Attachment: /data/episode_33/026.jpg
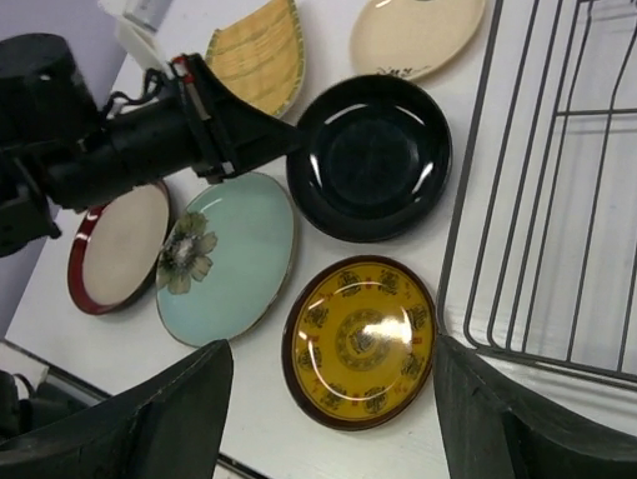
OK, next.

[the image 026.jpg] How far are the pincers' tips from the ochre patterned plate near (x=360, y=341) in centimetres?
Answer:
Distance is 29 centimeters.
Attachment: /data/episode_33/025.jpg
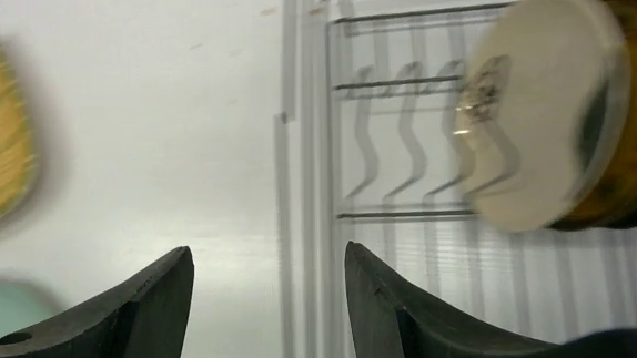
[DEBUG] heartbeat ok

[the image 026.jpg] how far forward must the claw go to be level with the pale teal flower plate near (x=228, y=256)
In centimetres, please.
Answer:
I'd say 29 centimeters.
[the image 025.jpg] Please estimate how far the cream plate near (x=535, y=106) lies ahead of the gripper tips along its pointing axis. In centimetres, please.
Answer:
Around 13 centimeters forward.
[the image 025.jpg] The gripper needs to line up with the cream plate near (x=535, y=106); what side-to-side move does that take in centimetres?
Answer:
Just about 16 centimeters to the right.
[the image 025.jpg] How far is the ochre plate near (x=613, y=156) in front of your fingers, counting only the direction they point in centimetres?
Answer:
Approximately 8 centimeters.
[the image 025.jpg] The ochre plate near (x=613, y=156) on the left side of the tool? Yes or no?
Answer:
no
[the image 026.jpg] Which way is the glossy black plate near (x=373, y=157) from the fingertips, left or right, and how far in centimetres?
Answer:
It's 3 centimeters to the right.
